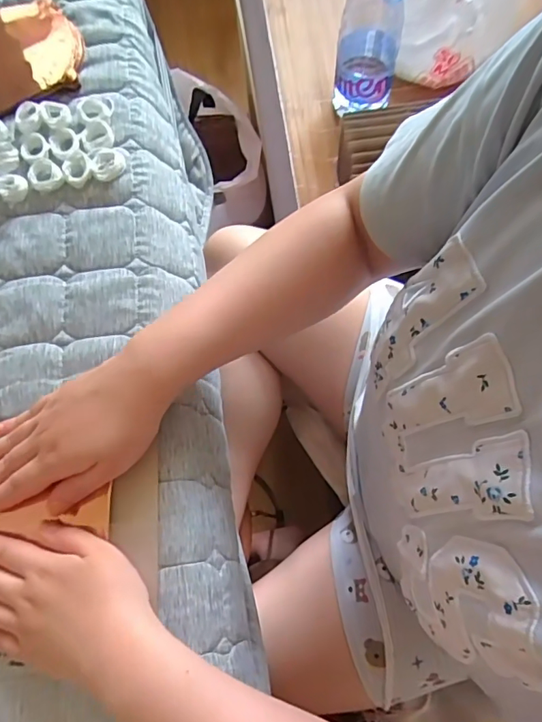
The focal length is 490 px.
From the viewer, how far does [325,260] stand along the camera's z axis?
1.353 feet

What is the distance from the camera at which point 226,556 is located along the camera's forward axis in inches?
15.93

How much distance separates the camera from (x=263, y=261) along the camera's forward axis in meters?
0.410

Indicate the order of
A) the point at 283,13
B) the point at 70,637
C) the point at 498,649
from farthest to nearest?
1. the point at 283,13
2. the point at 70,637
3. the point at 498,649

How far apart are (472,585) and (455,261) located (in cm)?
18.8

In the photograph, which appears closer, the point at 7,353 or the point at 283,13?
the point at 7,353

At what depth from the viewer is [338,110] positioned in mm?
984

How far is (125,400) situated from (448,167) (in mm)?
273

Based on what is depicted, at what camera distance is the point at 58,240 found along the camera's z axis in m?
0.460

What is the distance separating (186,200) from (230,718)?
0.463m

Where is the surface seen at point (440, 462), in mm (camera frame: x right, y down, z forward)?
(108, 65, 303)

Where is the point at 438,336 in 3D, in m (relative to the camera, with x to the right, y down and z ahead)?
(0.107, -0.015, 0.310)

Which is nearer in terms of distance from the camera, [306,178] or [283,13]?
[306,178]

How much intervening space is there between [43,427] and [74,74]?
0.362m

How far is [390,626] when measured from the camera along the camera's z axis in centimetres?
51.5

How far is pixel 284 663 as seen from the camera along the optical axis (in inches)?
20.47

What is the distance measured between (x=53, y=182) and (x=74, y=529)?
0.315m

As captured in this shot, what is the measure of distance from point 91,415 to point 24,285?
16.4 cm

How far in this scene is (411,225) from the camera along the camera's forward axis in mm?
370

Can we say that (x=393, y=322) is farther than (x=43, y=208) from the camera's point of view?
No

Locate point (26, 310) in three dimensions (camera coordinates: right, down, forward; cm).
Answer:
(-21.3, -4.2, 43.8)

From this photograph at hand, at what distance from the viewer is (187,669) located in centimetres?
29.7

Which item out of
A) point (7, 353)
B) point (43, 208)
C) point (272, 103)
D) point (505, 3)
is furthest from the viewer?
point (272, 103)
